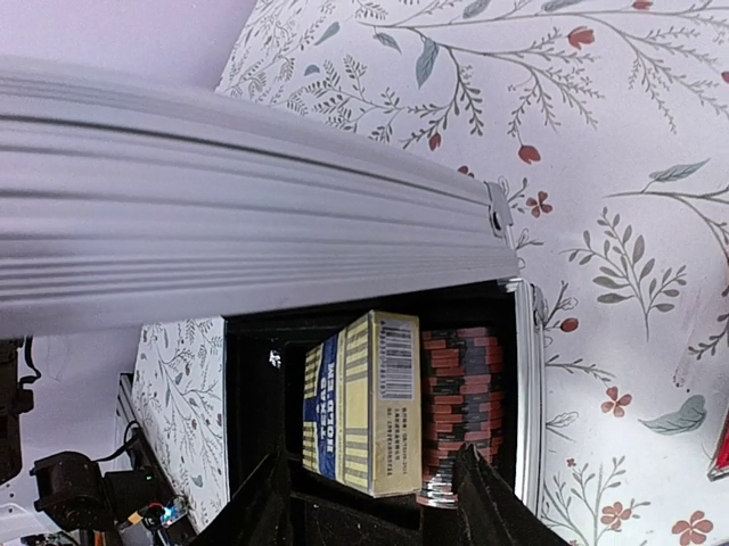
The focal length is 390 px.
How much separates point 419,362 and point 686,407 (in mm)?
110

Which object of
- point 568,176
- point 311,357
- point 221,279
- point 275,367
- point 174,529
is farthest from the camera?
point 174,529

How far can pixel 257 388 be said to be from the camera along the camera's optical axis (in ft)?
0.831

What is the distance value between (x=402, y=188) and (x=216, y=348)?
29.5cm

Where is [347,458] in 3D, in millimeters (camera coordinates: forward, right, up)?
(135, -7, -71)

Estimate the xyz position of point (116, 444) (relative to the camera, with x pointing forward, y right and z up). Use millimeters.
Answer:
(537, -436, -302)

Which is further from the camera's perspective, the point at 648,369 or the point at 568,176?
the point at 568,176

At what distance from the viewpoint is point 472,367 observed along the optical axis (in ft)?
0.434

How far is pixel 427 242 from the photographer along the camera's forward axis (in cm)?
8.4

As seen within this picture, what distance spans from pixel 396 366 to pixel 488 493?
6.8 centimetres

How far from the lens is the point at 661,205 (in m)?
0.126

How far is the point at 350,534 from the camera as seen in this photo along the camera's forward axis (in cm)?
19.1

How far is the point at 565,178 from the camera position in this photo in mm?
156

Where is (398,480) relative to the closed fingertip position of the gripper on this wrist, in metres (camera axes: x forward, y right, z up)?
(0.027, 0.010, -0.020)

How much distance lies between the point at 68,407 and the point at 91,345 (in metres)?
0.128

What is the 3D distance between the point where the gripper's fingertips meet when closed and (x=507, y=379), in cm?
6.9

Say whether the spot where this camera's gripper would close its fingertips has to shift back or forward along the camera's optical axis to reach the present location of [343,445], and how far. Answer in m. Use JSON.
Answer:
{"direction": "forward", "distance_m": 0.046}

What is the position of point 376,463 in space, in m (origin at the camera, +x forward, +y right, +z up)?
(0.119, 0.003, -0.064)

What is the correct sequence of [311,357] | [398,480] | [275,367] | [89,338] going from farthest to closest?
[89,338] > [275,367] > [311,357] > [398,480]

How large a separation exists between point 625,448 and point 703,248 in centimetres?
8.5

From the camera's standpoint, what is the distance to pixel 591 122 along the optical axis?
15.0 cm

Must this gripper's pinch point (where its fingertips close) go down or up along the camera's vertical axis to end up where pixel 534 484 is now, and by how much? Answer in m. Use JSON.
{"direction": "down", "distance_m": 0.030}

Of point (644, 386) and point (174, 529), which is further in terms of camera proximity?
point (174, 529)

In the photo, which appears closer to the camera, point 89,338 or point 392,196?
point 392,196

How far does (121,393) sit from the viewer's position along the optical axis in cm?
52.4

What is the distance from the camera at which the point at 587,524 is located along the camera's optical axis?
0.398 feet

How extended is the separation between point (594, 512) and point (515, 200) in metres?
0.145
